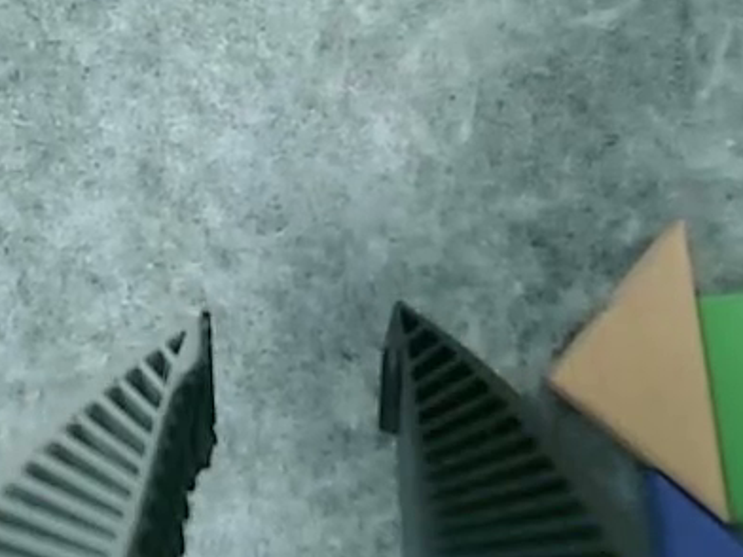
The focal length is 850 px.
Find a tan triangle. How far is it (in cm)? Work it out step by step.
Pixel: (635, 374)
Opposite edges: (561, 391), (705, 369)
Apparent size = √((705 − 561)² + (391 − 369)²) = 146 px
Physical size ≈ 2.3 cm
Distance = focal length × physical size ÷ apparent size = 850 × 2.3 ÷ 146 = 13.4 cm
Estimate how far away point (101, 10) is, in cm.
17.1
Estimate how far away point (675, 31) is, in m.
0.157
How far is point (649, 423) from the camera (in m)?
0.136
